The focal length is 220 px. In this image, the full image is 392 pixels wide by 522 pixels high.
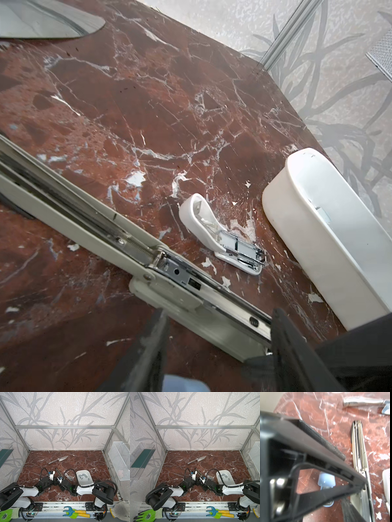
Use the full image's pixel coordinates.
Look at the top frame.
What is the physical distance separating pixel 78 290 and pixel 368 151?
0.71m

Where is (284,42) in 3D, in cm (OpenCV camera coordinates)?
(28.8, -45.9, 67.5)

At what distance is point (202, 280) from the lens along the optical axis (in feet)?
0.55

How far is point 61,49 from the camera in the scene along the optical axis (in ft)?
0.84

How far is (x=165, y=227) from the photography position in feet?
0.67

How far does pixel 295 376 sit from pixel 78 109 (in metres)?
0.25

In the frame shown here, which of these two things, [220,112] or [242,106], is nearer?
[220,112]

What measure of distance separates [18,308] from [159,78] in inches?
11.70

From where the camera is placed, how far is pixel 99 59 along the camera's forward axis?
0.921 ft

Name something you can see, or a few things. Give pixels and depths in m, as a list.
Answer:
- tray wall (330,238): 0.219 m
- stapler (96,217): 0.154 m

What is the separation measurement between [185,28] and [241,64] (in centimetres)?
16.6

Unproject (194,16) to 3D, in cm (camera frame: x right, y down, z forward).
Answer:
(0.0, -40.3, 53.0)

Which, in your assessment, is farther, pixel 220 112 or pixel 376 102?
pixel 376 102

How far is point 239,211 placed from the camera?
266mm

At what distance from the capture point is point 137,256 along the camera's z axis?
0.16m

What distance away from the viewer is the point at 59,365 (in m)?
0.13

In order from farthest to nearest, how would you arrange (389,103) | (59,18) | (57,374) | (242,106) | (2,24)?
(389,103)
(242,106)
(59,18)
(2,24)
(57,374)

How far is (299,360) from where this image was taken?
6.2 cm
